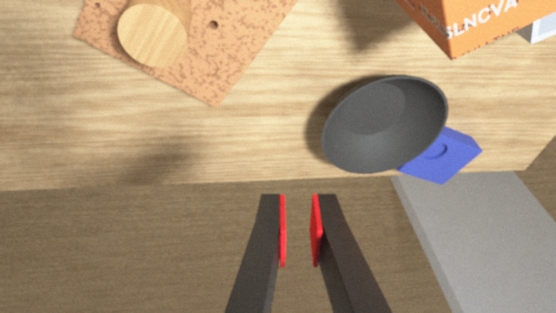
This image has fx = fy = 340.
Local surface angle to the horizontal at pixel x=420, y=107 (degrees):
47 degrees
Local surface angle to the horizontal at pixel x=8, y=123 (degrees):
0 degrees
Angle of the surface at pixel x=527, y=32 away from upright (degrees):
1 degree
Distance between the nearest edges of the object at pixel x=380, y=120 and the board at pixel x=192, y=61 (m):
0.091 m
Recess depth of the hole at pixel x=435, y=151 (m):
0.005 m
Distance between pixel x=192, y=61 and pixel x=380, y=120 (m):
0.227 m
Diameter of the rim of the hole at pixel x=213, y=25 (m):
0.008 m
